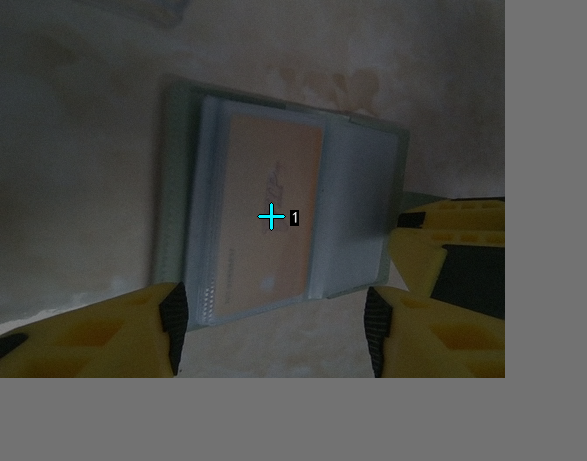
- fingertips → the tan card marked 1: 6.6cm.
